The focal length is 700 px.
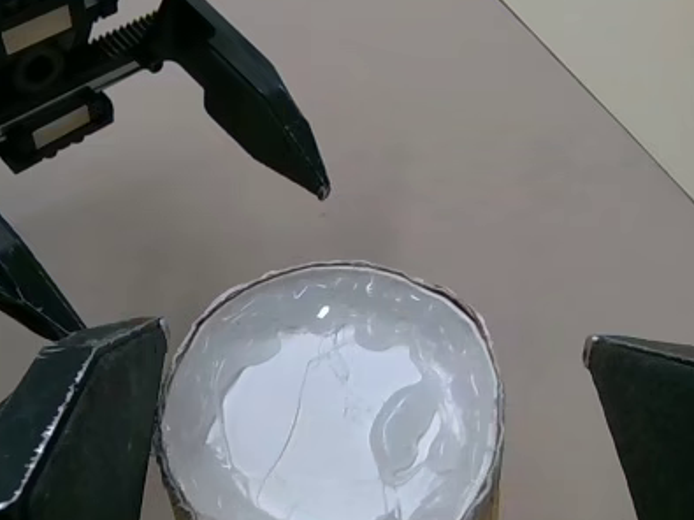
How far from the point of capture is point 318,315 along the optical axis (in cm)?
11.5

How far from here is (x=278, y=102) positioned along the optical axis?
18.9 cm

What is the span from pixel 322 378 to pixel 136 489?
0.04 meters

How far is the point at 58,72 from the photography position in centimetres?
19.1

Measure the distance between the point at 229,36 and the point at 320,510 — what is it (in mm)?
140

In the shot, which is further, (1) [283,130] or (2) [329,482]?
(1) [283,130]

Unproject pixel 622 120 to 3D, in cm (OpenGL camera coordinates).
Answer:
(15.3, 7.7, -39.3)

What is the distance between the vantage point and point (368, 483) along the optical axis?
10.2 cm

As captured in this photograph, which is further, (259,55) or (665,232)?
(665,232)

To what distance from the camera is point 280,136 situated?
19.0cm

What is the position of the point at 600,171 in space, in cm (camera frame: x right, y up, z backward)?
(13.1, 4.6, -36.7)

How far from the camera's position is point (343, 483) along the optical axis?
0.10 meters

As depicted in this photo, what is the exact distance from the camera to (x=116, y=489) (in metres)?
0.07

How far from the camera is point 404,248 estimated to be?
33.1 centimetres

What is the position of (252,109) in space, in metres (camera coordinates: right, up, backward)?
(-0.026, 0.041, -0.195)

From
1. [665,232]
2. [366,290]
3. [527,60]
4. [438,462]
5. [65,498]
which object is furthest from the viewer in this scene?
[527,60]

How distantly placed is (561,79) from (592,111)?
3.3 cm

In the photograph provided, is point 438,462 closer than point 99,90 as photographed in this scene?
Yes

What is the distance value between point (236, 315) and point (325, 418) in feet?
0.09

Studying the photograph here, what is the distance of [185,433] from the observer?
0.11 m

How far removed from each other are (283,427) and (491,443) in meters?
0.03

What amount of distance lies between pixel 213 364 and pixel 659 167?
1.045ft

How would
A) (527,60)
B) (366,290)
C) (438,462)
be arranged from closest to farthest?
1. (438,462)
2. (366,290)
3. (527,60)
